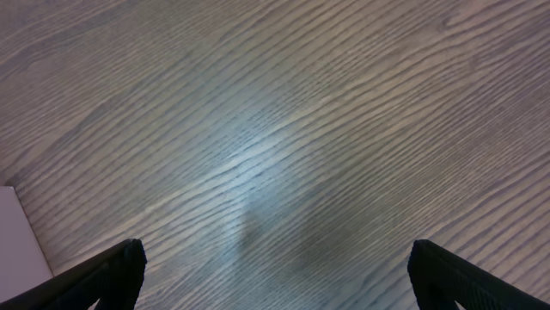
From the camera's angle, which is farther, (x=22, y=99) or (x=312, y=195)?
(x=22, y=99)

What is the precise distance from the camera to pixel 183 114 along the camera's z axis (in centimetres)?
28.5

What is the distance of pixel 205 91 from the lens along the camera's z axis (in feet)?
0.95

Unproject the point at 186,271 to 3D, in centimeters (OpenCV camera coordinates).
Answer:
(-8.2, 11.1, 26.2)

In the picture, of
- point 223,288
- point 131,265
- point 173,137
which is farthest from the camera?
point 173,137

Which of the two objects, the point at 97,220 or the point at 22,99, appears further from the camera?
the point at 22,99

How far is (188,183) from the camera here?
0.28 metres

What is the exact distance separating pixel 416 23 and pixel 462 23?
0.05 m

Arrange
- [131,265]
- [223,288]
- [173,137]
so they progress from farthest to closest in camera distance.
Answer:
[173,137] > [223,288] > [131,265]

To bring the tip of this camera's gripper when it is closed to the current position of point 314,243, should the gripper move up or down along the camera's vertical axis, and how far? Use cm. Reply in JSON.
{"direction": "down", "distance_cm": 5.0}

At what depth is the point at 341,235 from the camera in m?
0.27

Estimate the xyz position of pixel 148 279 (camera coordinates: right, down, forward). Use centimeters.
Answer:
(-11.7, 11.9, 26.2)

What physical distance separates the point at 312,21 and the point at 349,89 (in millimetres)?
85

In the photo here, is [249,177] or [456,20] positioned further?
[456,20]

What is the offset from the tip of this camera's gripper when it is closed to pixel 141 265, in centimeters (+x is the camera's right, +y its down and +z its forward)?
(-4.5, 0.4, 0.0)

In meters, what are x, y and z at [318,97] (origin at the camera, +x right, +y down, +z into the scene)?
(0.047, -0.057, 0.285)

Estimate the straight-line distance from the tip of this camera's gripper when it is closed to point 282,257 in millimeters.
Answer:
179

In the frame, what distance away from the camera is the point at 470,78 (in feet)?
0.94

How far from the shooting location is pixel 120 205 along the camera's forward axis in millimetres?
273

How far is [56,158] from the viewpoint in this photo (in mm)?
281

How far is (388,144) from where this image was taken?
10.91 inches

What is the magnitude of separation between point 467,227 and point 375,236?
0.09 m

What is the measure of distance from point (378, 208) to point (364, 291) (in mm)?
77

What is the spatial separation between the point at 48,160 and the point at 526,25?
0.52 meters

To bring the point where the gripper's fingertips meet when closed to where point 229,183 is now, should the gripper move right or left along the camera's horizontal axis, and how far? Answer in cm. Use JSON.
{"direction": "left", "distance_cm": 4.2}

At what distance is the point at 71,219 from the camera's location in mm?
271

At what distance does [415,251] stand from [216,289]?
0.711ft
